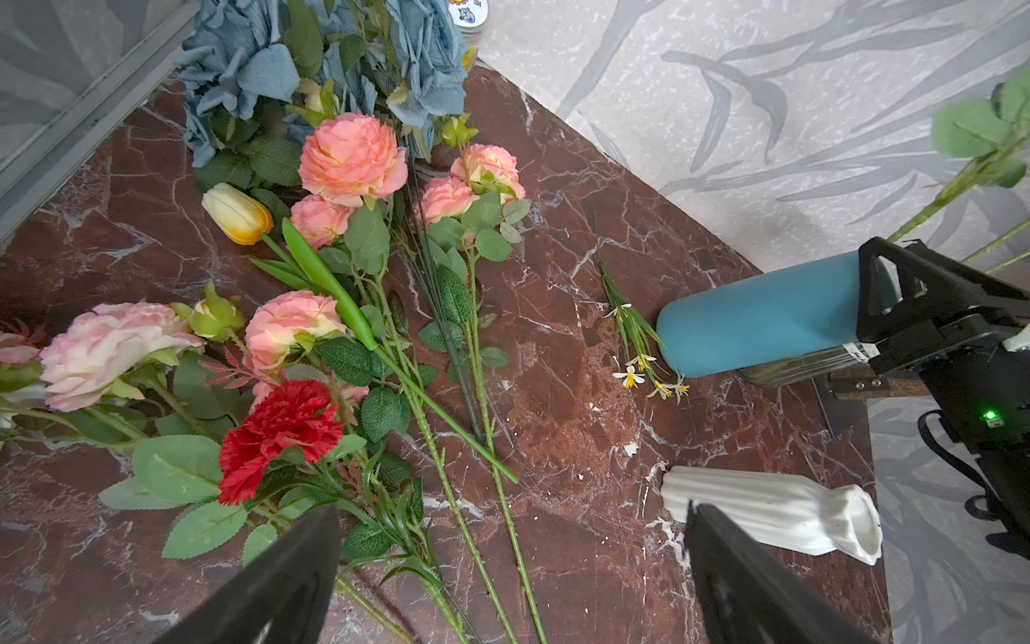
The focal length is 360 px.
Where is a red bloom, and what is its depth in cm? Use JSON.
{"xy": [295, 414], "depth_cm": 21.1}
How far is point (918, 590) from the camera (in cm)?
60.8
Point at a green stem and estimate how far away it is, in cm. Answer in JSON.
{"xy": [352, 591], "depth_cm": 25.9}
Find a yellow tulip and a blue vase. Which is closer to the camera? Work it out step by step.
Yellow tulip: at (237, 213), depth ≈ 26.5 cm
Blue vase: at (781, 314), depth ≈ 35.3 cm
Comparison: 26.5 < 35.3
Closer to the camera: yellow tulip
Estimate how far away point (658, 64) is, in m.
0.443
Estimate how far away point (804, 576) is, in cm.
50.7
